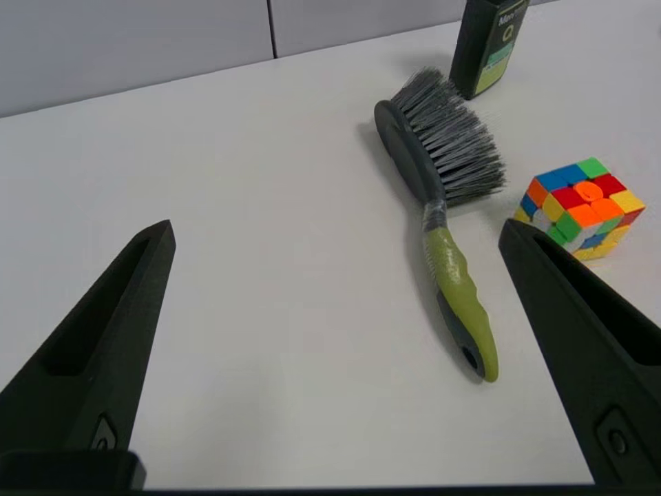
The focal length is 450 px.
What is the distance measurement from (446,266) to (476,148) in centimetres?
12.2

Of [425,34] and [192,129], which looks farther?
[425,34]

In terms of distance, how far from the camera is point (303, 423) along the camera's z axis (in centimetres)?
29.6

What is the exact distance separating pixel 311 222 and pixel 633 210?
24.5cm

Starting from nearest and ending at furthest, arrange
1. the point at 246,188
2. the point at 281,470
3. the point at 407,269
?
the point at 281,470 → the point at 407,269 → the point at 246,188

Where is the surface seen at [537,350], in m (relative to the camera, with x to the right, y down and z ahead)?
(0.148, 0.074, 0.323)

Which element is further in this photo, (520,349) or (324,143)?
(324,143)

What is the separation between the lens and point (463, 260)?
13.23 inches

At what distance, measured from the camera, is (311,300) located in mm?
353

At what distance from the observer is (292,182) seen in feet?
1.412

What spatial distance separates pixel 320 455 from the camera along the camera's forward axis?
28.4cm

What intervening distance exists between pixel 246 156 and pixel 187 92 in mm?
142

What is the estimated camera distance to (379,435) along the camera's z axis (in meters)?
0.291

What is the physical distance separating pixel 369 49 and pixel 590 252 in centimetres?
36.4

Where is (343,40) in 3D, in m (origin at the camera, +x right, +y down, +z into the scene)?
(0.016, -0.264, 0.570)

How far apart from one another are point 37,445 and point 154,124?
0.488 metres

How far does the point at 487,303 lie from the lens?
1.141 ft

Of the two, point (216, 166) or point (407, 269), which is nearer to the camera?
point (407, 269)

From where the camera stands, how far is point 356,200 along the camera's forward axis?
1.360ft

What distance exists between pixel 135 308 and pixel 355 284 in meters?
0.278

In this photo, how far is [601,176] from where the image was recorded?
347 mm

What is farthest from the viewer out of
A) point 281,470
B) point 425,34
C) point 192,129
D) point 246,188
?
point 425,34

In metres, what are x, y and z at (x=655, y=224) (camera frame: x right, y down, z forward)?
(0.275, -0.020, 0.387)
